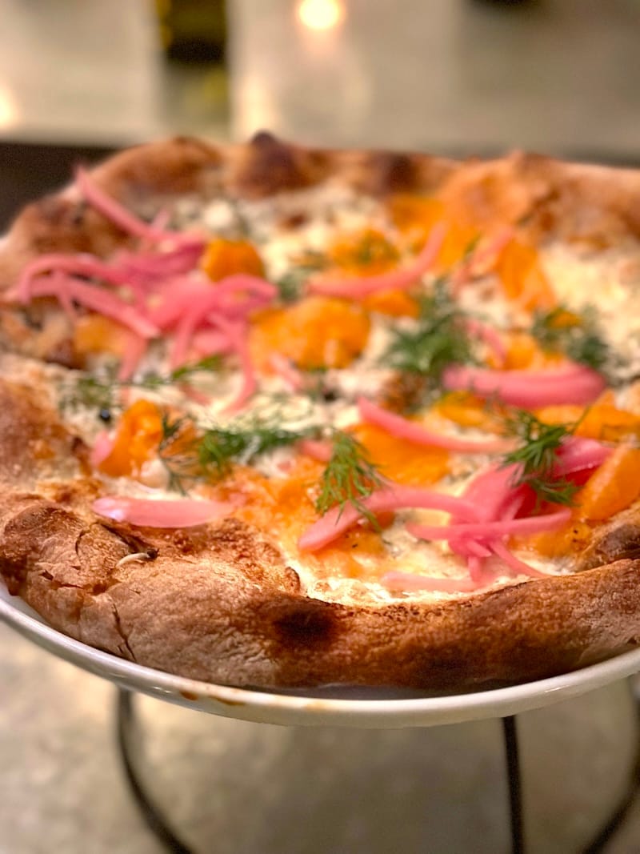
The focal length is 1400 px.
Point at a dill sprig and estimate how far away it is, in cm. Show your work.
Pixel: (111, 386)
Opposite edges: (60, 402), (220, 364)
Size in the image = sqrt((220 - 60)^2 + (402 - 364)^2) = 164 px
Real size ≈ 6.7 cm
Distance = focal length * real size / size in the image = 1400 * 6.7 / 164 = 57.2 cm
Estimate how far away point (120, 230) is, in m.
0.661
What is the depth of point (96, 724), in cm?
62.3
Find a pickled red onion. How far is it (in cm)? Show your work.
Pixel: (380, 507)
Opposite edges: (298, 540), (467, 501)
Size in the image = sqrt((467 - 298)^2 + (540 - 501)^2) = 173 px
Real size ≈ 6.4 cm
Distance = focal length * real size / size in the image = 1400 * 6.4 / 173 = 51.8 cm
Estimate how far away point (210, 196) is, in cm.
68.6
